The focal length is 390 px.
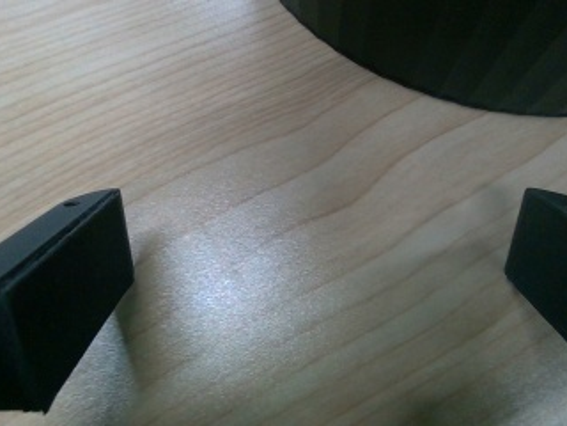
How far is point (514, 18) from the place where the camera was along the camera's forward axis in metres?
0.074

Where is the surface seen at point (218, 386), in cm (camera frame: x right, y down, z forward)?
(-1.5, 3.9, 8.7)

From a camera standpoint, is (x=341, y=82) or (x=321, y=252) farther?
(x=341, y=82)

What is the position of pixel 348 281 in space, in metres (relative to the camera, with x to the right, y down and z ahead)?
(0.016, 0.017, 0.095)

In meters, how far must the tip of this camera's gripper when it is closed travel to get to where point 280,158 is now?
0.014

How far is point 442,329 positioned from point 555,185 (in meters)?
0.053

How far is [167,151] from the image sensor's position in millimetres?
111

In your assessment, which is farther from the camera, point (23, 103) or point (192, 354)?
point (23, 103)

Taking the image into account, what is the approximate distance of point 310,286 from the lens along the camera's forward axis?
0.311 ft

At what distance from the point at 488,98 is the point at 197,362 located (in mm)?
105

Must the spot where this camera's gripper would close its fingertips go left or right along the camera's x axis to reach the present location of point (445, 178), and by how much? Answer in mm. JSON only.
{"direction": "right", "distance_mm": 36}

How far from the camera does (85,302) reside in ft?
0.231

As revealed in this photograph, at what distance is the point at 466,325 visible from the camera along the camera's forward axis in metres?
0.090

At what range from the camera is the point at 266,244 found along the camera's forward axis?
3.91 inches

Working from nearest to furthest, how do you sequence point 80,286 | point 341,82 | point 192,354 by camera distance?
1. point 80,286
2. point 192,354
3. point 341,82

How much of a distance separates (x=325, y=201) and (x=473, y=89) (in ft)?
0.169

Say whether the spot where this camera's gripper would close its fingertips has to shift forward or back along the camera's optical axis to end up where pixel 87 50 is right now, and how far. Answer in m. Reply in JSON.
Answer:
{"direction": "forward", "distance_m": 0.019}

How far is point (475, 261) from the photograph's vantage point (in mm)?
96

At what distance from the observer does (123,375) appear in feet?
0.290

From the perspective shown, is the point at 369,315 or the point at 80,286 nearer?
the point at 80,286

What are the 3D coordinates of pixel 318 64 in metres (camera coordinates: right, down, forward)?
(0.011, -0.047, 0.121)

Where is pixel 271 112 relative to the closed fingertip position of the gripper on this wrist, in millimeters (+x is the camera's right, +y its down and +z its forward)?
(-12, -25, 7)

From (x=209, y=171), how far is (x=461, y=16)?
7.1 centimetres

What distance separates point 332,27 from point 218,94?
40 millimetres

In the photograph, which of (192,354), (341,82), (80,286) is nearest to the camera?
(80,286)

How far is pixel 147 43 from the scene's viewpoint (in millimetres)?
126

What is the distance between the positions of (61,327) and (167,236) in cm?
3.9
